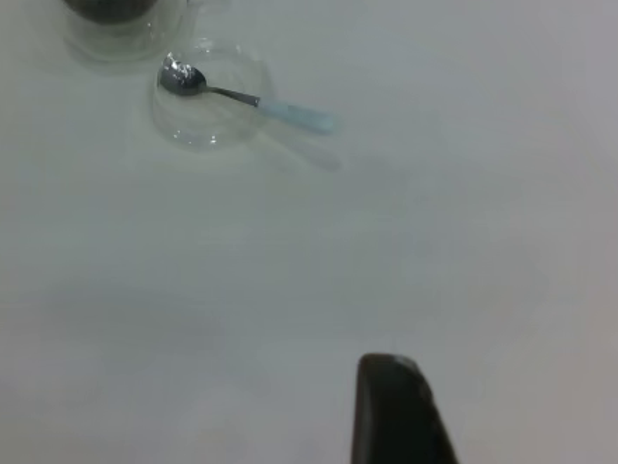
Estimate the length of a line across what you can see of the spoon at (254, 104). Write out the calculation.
Actual size ≈ 12.6 cm
Endpoints: (162, 70), (329, 133)
Size in the image = √((329 − 162)² + (133 − 70)²) = 178 px
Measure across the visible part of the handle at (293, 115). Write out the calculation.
Actual size ≈ 5.3 cm
Endpoints: (258, 107), (334, 126)
Size in the image = √((334 − 258)² + (126 − 107)²) = 78 px
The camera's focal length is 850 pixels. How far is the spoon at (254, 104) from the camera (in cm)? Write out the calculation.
Distance = focal length × actual size ÷ size in the image = 850 × 12.6 ÷ 178 = 60.2 cm
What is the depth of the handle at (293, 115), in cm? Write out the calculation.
Distance = focal length × actual size ÷ size in the image = 850 × 5.3 ÷ 78 = 57.8 cm
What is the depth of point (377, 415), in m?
0.104
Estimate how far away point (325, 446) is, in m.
0.455
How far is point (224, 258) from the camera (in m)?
0.520
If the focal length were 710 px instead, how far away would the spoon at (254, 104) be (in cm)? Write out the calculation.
Distance = focal length × actual size ÷ size in the image = 710 × 12.6 ÷ 178 = 50.3 cm
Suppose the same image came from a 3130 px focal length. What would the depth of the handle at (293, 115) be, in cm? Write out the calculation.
Distance = focal length × actual size ÷ size in the image = 3130 × 5.3 ÷ 78 = 212.7 cm
